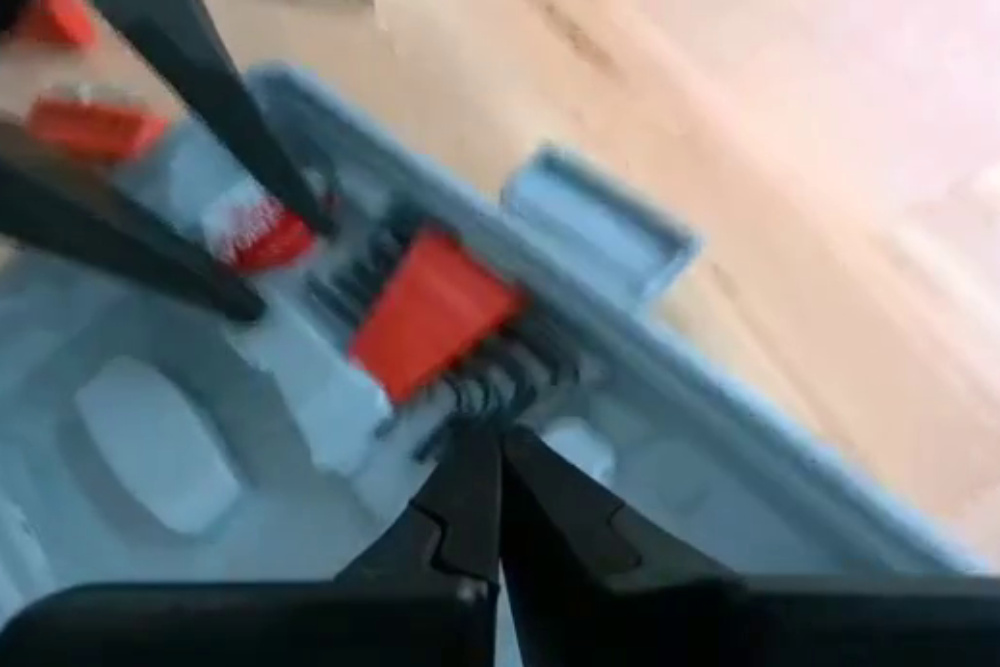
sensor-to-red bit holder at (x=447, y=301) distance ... 140 mm
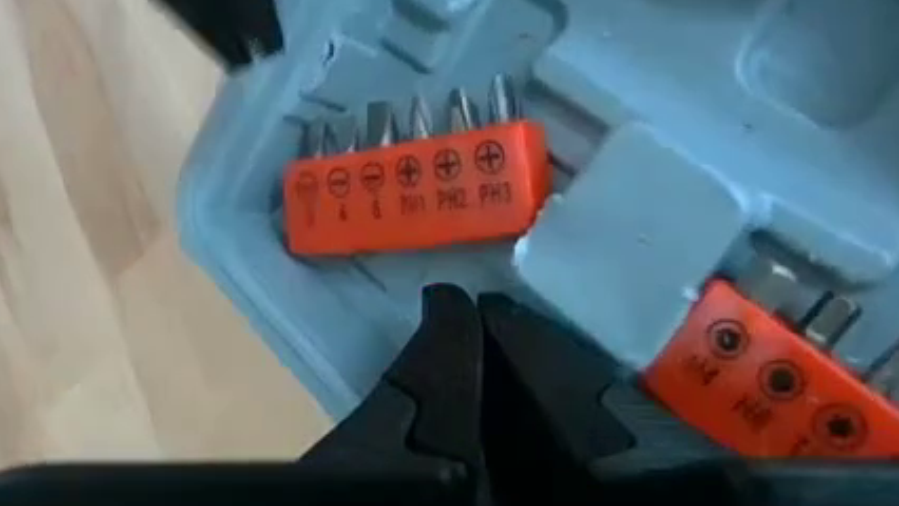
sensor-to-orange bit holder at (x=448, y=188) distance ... 108 mm
